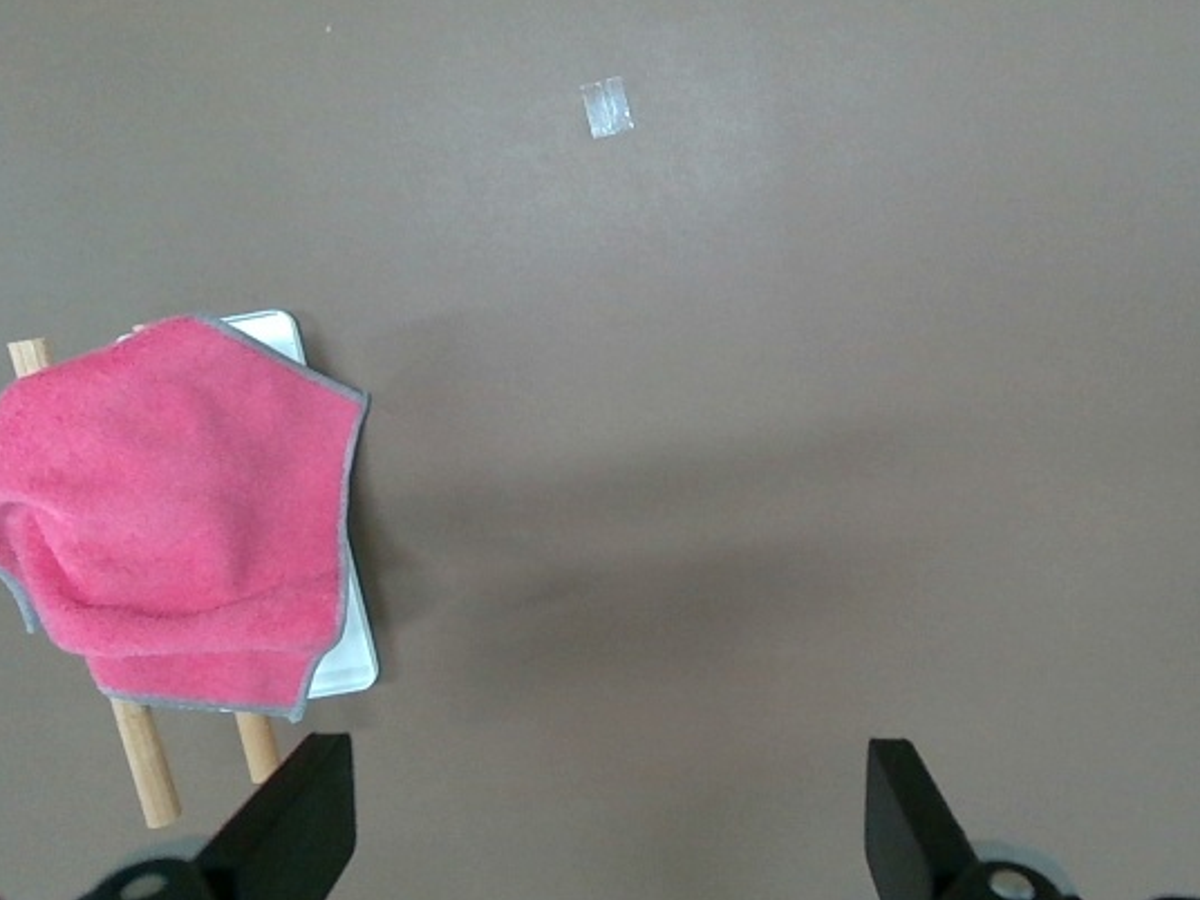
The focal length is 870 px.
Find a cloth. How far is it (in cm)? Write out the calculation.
Pixel: (153, 484)
Endpoints: (130, 697), (170, 320)
Span in the image = √((170 - 130)² + (697 - 320)²) = 379 px
Physical span ≈ 17.7 cm
Distance = focal length × physical span / span in the image = 870 × 17.7 / 379 = 40.6 cm
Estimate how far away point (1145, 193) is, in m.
0.510
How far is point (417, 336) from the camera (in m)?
0.510
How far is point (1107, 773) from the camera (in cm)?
57.2
